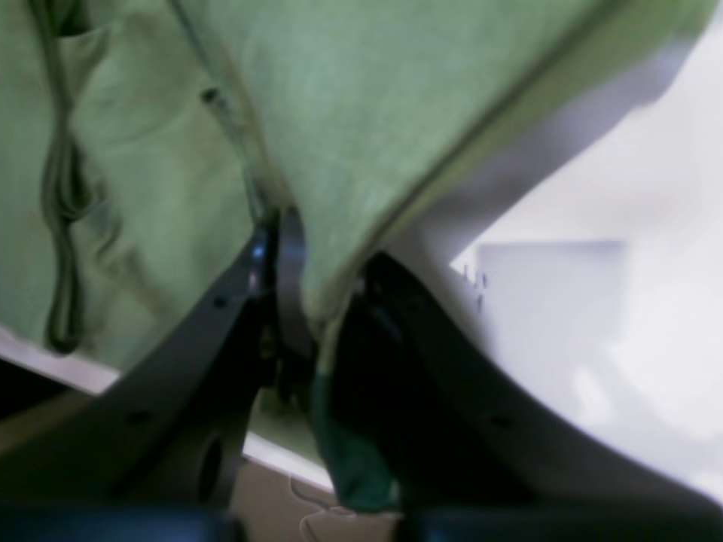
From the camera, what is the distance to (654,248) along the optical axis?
0.130 m

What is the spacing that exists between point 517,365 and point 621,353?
0.103 feet

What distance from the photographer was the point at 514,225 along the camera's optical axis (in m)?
0.138

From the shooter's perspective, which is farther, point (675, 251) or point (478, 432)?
point (675, 251)

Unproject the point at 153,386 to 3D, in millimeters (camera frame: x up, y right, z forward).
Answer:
(-18, -32, 60)

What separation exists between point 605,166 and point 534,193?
0.020m

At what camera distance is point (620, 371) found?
0.468 ft

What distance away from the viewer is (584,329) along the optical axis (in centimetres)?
14.3

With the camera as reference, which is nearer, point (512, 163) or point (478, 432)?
point (478, 432)

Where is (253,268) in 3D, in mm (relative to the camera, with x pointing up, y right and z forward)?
(1, -25, 92)

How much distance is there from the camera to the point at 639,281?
5.26 inches

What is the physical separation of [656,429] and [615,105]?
0.103 metres

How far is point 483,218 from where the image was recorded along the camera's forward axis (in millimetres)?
138

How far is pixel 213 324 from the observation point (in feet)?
0.246

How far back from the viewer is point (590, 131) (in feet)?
0.404

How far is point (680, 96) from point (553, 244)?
0.160ft

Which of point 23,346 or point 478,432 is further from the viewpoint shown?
point 23,346
